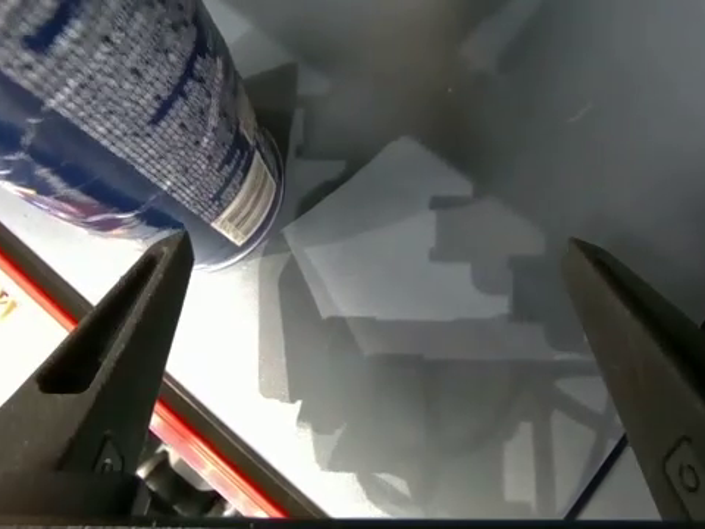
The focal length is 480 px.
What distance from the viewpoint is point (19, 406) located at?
0.07m

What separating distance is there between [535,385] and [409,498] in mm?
61

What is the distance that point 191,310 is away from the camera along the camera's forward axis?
0.19 metres

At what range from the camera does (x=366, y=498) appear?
0.17 m

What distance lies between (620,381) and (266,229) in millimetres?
129

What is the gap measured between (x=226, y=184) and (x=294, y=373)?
0.259 ft

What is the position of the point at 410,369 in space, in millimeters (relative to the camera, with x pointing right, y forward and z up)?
(21, 179, -39)

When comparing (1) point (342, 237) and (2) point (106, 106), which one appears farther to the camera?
(1) point (342, 237)

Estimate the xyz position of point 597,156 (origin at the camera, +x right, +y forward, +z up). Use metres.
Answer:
(0.096, 0.191, 0.043)

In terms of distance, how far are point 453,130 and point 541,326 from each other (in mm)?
84

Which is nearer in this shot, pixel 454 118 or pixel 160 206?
pixel 160 206

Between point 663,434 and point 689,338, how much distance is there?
0.058 feet

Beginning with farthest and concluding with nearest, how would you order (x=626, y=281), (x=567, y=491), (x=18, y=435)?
1. (x=567, y=491)
2. (x=626, y=281)
3. (x=18, y=435)

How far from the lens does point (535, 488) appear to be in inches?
6.68

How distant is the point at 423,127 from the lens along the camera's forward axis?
0.643 ft

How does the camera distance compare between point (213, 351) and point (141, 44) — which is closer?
point (141, 44)

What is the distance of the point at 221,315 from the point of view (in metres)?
0.19

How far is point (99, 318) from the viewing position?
90 millimetres

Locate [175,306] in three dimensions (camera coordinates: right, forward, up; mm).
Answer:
(-41, 112, -10)

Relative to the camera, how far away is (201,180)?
122 mm

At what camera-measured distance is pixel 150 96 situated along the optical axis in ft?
0.29

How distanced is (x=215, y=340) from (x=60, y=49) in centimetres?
13.0

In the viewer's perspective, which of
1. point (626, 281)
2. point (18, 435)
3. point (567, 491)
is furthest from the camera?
point (567, 491)
